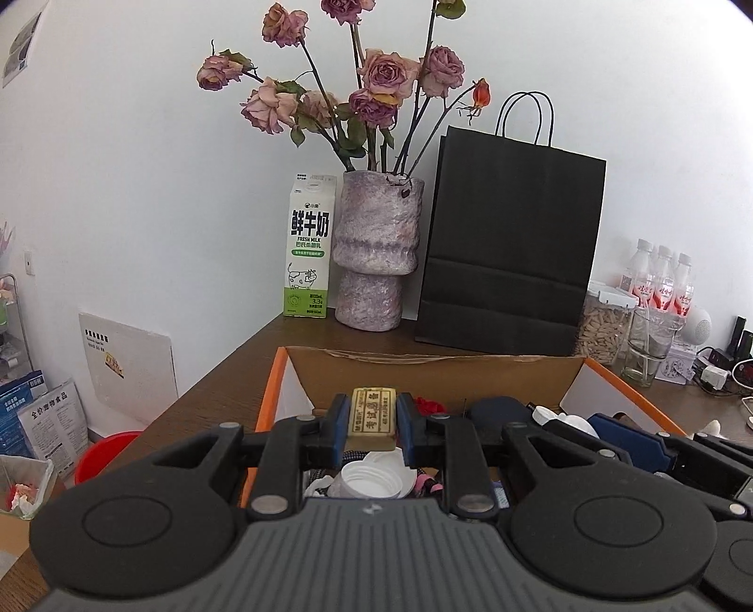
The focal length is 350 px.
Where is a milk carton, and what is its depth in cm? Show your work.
Pixel: (308, 245)
Edge pixels: (303, 316), (314, 175)
Size in pixels = sqrt((314 - 303)^2 + (316 - 175)^2) = 141 px
True size ≈ 23.3 cm
Distance from the camera = focal length * true size / size in pixels = 350 * 23.3 / 141 = 57.8 cm
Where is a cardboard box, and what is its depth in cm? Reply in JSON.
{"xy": [433, 372], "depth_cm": 32.2}
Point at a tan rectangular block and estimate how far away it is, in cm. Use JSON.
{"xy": [373, 414], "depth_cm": 13.8}
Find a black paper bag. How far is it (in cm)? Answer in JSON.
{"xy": [513, 245], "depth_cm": 47.8}
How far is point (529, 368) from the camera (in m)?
0.338
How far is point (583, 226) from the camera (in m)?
0.439
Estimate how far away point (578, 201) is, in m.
0.433
